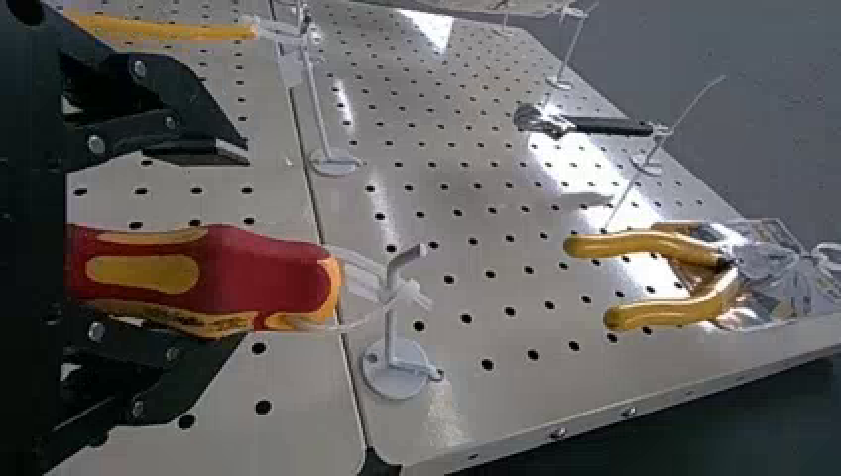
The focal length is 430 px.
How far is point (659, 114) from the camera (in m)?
1.250
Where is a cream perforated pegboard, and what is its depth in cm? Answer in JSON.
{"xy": [272, 413], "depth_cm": 18.3}
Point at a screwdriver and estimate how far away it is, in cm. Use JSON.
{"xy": [215, 280], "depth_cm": 11.5}
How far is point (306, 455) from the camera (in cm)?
17.5
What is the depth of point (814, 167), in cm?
96.1
